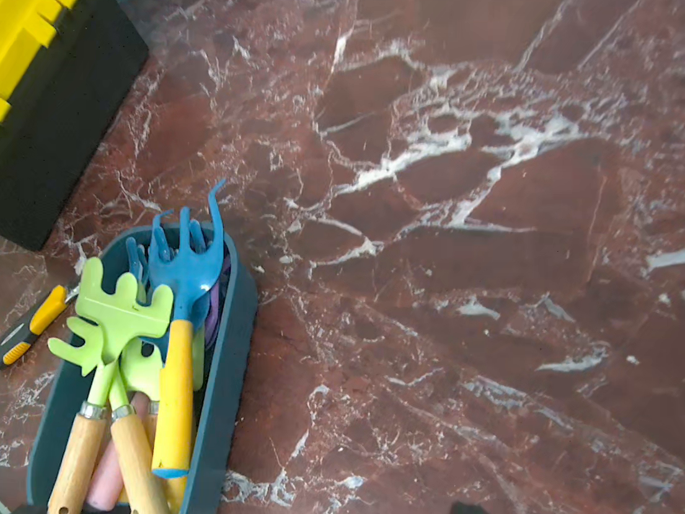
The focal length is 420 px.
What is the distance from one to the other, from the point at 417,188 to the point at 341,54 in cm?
18.5

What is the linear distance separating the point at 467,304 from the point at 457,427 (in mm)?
81

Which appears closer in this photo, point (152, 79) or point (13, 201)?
point (13, 201)

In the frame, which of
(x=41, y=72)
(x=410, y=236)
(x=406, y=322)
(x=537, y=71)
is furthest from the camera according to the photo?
(x=41, y=72)

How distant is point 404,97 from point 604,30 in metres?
0.147

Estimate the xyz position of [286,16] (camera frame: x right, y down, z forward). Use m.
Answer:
(-0.073, -0.273, 0.527)

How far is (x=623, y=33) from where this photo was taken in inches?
15.17

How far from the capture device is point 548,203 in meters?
0.344

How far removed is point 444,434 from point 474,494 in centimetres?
3.5

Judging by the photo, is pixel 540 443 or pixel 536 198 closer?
pixel 540 443

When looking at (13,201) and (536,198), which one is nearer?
(536,198)

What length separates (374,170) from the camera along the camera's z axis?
1.303 ft

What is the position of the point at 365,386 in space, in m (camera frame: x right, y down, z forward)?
(0.014, 0.090, 0.318)

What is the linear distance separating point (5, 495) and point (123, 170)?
1.230 ft

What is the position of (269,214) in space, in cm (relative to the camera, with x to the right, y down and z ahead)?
(-7.3, -3.8, 40.9)

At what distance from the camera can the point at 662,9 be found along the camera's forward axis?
38.5 centimetres

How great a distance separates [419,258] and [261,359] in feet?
0.487

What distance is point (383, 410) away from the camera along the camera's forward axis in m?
0.309

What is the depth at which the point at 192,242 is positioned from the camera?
337 millimetres

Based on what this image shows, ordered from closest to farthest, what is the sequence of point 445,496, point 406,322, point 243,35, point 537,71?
point 445,496
point 406,322
point 537,71
point 243,35

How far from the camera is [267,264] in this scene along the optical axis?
1.264 ft

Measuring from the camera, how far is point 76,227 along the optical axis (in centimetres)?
48.7

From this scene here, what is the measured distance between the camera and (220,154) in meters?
0.463
